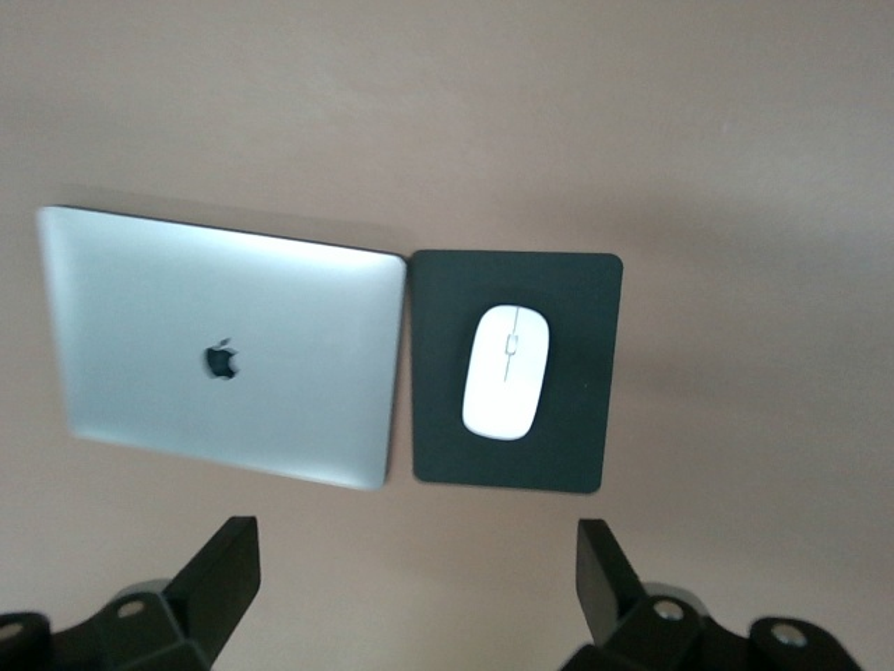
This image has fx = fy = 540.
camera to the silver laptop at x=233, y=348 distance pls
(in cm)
I'd say 45.4 centimeters.
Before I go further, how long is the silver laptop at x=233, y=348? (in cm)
Looks like 30.3 centimeters.
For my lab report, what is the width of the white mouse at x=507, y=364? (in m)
My estimate is 0.058 meters.
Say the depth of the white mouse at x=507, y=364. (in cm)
It's about 42.1 centimeters away.
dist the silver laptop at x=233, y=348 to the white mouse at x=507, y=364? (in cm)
Best guess: 22.9 centimeters.
